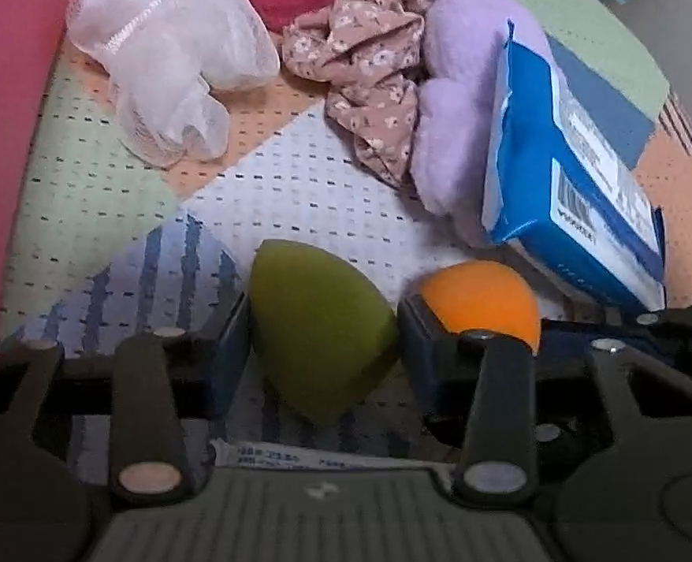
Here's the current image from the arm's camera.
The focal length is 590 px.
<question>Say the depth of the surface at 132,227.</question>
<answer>7.4 inches</answer>
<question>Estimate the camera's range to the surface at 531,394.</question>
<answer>3.4 inches</answer>
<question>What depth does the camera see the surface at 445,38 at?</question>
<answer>7.6 inches</answer>
